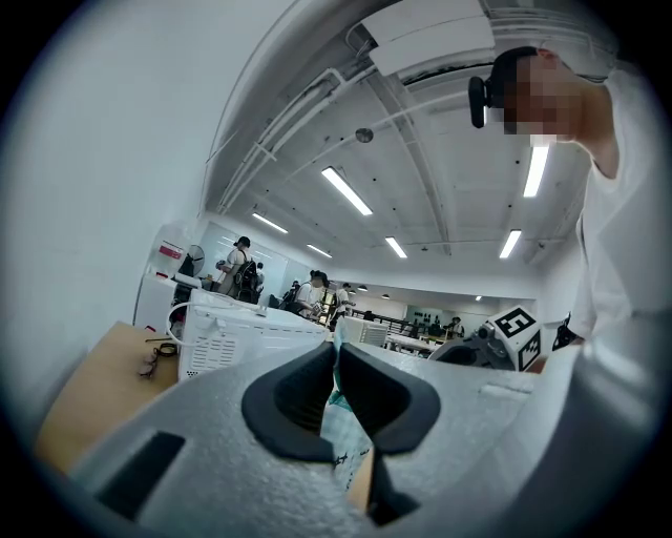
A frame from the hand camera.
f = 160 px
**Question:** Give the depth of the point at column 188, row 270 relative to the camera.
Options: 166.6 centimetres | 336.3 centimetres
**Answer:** 336.3 centimetres

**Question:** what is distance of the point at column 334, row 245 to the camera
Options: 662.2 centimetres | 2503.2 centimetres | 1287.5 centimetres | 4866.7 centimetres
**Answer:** 662.2 centimetres

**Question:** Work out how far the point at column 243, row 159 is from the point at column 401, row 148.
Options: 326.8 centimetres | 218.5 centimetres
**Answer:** 326.8 centimetres

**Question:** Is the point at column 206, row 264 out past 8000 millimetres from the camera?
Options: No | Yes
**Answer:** No

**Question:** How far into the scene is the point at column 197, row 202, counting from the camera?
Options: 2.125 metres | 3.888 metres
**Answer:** 2.125 metres

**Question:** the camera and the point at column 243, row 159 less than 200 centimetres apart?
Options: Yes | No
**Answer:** No

